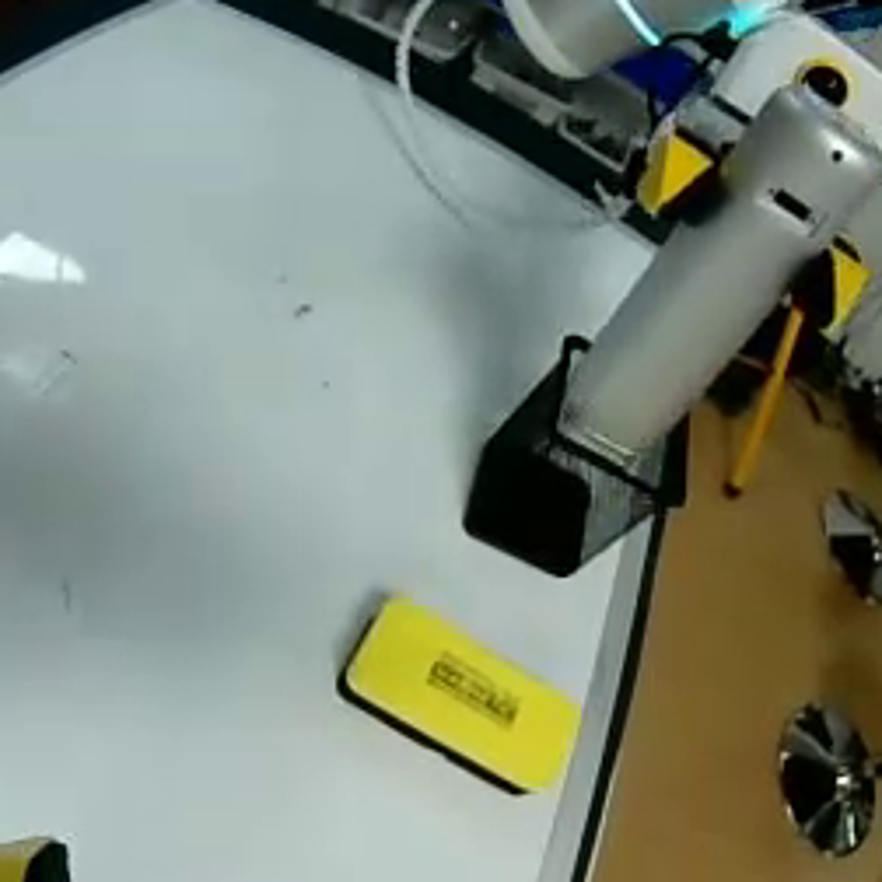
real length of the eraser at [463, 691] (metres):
0.117
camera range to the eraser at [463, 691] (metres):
0.338
